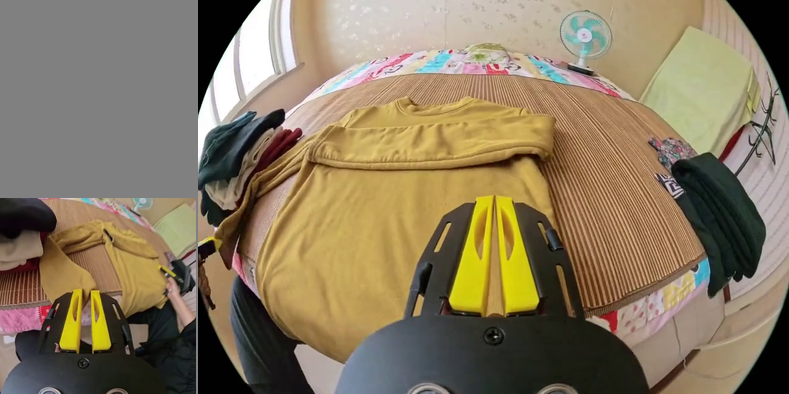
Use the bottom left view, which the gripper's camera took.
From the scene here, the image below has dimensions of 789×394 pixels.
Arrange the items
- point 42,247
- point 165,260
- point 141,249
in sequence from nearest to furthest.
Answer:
1. point 42,247
2. point 141,249
3. point 165,260

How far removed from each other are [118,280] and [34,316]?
30.4cm

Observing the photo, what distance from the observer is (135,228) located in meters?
0.733

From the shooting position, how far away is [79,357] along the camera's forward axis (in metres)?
0.050

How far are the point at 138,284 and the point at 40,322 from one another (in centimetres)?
40.1

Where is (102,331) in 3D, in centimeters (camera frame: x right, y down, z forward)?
(0.4, 3.0, 7.4)

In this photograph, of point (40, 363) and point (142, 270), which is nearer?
point (40, 363)

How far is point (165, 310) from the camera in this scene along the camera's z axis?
0.526 m

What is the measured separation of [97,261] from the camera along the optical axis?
336mm

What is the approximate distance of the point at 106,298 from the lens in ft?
0.357

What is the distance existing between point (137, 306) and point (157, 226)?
2530 millimetres

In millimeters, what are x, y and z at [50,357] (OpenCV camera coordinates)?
(-29, 40, 46)

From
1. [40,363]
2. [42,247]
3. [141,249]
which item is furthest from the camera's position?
[141,249]

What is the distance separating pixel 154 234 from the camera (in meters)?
0.971

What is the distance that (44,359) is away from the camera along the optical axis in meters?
0.044

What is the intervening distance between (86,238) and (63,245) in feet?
0.457

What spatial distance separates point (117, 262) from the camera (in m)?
0.374

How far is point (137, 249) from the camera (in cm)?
50.9

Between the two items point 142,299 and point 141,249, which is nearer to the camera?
point 142,299

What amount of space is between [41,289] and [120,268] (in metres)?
0.313

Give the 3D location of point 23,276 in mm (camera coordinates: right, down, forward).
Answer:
(-227, -58, 218)

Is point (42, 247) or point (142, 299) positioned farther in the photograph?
point (142, 299)

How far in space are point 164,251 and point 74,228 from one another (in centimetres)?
111.0
